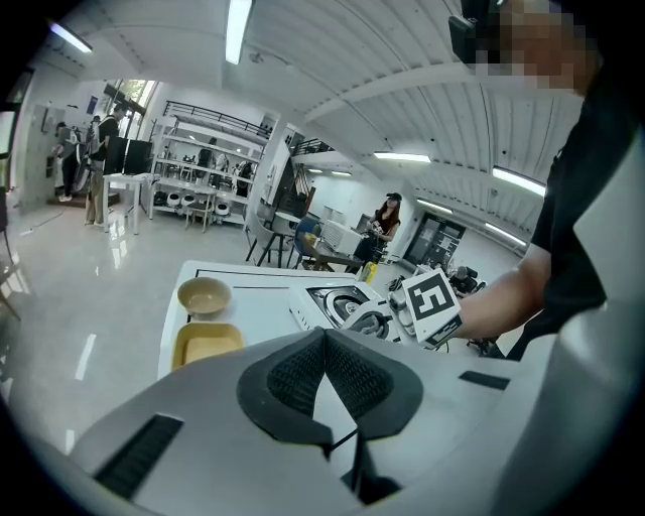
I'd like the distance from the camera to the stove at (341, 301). 0.45 metres
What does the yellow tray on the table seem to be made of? It seems to be made of plastic.
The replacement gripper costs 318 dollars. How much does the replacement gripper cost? The replacement gripper costs 318 dollars.
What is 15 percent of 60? It is 9.
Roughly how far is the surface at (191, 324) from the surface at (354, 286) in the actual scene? 0.48 metres
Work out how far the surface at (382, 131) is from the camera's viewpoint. 2.52 metres
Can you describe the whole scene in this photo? A wide-angle view shows a bright, open indoor workspace with a shiny floor, a ribbed white ceiling and long strip lights. Nearby is a white table with a bowl, a tray and a stove-like appliance, and a person in a dark top is reaching in from the right with a gripper-like device marked with a black and white pattern. Other people, shelves, tables and chairs are in the background.
